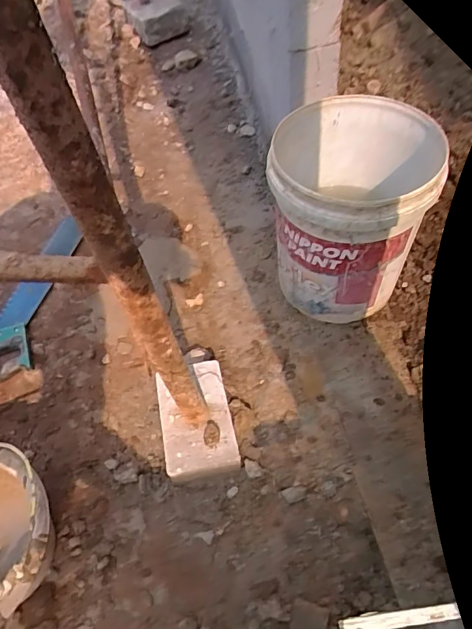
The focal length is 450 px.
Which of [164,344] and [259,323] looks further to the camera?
[259,323]

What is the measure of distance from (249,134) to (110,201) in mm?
1207

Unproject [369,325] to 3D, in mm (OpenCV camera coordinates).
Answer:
(311, 25, 1055)

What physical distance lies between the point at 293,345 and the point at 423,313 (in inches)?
12.34

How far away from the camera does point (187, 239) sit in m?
1.289

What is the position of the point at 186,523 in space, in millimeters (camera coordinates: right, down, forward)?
(-93, 392, 851)

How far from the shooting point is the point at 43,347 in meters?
1.058

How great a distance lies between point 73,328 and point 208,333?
1.080 feet

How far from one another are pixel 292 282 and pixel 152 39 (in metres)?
1.545

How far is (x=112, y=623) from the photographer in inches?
30.64

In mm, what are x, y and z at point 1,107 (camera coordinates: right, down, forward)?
(-883, -783, 1714)

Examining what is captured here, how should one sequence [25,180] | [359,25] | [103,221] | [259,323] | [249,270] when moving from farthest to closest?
[359,25], [25,180], [249,270], [259,323], [103,221]

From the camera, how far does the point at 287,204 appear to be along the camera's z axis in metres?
0.808

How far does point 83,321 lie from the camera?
3.658ft

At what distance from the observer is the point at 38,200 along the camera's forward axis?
1.316 meters

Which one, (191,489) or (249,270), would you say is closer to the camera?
(191,489)

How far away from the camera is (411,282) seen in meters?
1.116

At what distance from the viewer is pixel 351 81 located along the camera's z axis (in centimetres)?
159.4

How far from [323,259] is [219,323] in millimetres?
334

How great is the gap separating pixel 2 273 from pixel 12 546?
53.5cm

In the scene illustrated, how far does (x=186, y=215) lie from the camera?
1330 mm

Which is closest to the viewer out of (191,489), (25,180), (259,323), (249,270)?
(191,489)
